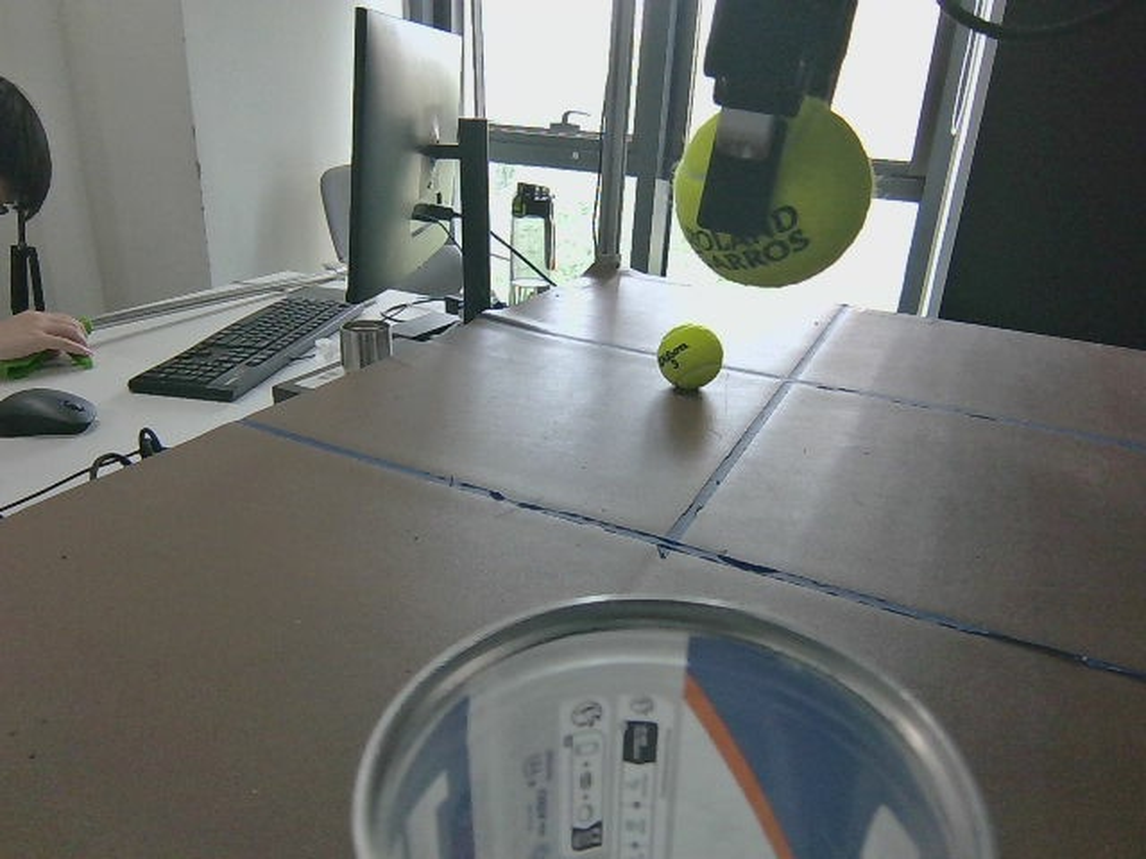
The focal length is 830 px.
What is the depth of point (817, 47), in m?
0.25
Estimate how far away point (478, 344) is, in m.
0.98
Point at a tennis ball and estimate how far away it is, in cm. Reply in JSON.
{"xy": [690, 357], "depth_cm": 84.0}
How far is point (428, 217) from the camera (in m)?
1.16
